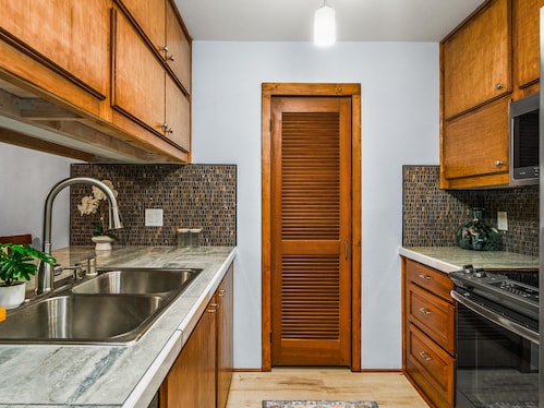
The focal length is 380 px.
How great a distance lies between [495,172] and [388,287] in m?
1.10

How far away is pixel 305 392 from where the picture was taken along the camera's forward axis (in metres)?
2.43

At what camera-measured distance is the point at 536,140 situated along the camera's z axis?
1.73 metres

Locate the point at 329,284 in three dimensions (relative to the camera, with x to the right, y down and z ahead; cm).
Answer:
(43, 59, 278)

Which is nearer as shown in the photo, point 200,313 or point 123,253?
point 200,313

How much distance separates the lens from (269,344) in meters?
2.74

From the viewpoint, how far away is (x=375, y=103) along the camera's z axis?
275cm

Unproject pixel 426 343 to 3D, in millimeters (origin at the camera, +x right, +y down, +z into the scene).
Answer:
(950, 852, 2314)

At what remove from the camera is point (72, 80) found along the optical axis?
107cm

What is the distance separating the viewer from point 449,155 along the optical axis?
2.64 metres

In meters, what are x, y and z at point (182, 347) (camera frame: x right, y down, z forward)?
(-0.24, 0.39, 1.03)

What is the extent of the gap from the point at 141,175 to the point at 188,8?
116 cm

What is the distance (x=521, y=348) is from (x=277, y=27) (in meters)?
2.23

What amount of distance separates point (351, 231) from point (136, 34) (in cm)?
190

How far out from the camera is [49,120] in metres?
1.30

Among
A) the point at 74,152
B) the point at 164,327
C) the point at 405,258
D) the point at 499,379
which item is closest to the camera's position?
the point at 164,327

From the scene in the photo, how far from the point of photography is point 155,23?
5.95ft

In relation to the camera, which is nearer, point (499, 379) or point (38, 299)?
point (38, 299)

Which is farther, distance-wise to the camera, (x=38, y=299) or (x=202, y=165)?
(x=202, y=165)

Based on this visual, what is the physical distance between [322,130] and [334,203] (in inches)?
21.5

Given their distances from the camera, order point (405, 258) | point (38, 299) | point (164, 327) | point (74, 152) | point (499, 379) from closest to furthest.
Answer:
point (164, 327) < point (38, 299) < point (499, 379) < point (74, 152) < point (405, 258)

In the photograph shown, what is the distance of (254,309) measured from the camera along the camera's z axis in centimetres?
275

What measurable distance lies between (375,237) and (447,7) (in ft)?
5.09
